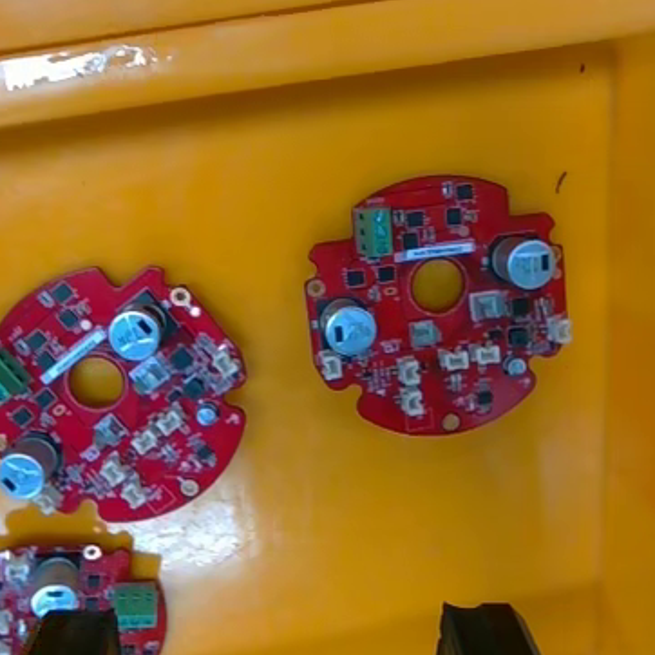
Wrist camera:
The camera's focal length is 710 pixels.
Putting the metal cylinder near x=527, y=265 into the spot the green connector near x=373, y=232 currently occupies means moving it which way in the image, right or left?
left
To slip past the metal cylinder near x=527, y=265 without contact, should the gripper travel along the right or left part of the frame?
left
